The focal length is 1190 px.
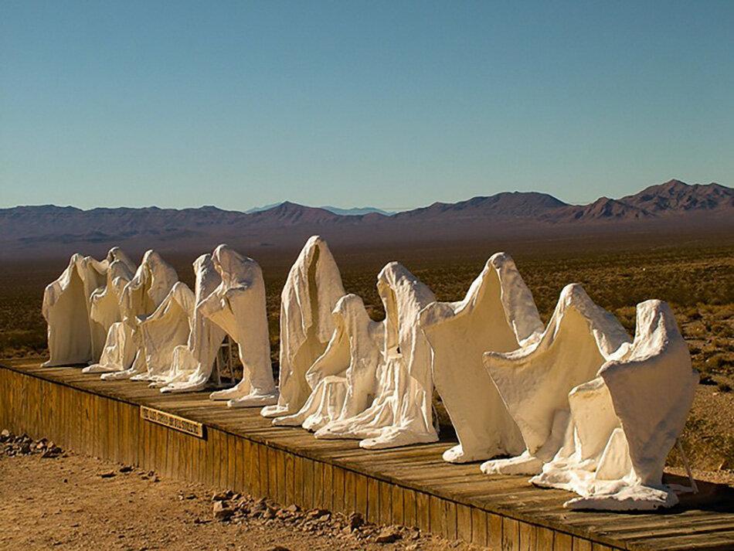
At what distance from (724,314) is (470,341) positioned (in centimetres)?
1793

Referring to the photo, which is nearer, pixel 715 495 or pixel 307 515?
pixel 715 495

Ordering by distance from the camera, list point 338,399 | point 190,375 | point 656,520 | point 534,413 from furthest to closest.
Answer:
point 190,375 > point 338,399 > point 534,413 > point 656,520

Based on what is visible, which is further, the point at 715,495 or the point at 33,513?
the point at 33,513

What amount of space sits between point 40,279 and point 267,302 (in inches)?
1450

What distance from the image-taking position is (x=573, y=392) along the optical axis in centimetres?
843

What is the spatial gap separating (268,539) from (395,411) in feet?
5.99

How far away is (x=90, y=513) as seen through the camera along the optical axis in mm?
11164

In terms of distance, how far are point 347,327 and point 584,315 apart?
3.25 m

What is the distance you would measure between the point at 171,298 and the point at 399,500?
6395mm

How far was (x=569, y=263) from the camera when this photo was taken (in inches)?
2468

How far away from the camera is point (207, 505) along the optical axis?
11039 mm

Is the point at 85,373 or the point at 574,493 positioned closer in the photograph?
the point at 574,493

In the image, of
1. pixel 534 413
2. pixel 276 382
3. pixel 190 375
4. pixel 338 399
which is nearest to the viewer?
pixel 534 413

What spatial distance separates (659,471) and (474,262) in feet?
213

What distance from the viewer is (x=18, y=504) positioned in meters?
11.9

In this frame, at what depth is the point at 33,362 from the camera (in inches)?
689

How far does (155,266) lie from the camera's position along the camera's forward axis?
50.0 ft

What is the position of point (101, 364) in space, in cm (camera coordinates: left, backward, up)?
(359, -1602, -120)

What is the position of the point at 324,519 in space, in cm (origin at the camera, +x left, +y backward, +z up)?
(35, -968, -199)

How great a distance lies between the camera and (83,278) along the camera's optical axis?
16781 mm

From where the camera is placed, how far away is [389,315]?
1090 centimetres

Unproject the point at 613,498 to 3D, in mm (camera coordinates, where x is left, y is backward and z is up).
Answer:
(-1597, -7691, -1449)
